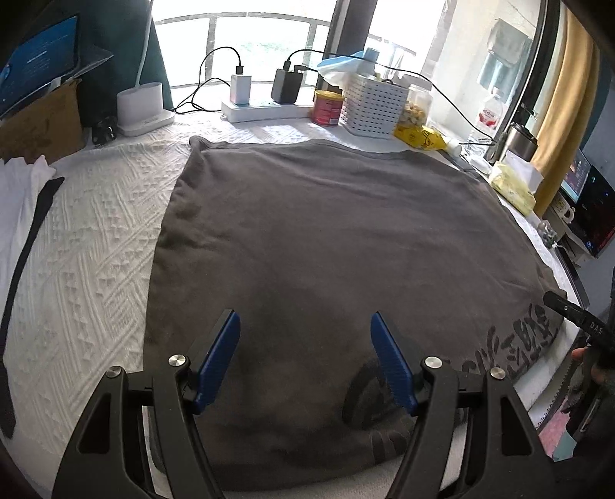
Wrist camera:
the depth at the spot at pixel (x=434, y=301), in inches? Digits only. 6.7
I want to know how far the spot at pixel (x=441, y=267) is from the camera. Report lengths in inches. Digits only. 7.7
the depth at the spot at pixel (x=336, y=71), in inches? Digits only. 13.0
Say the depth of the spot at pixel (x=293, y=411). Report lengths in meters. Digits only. 0.108
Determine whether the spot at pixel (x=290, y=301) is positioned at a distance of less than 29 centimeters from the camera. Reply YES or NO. YES
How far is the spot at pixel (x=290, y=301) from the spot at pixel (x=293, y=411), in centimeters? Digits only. 7.0
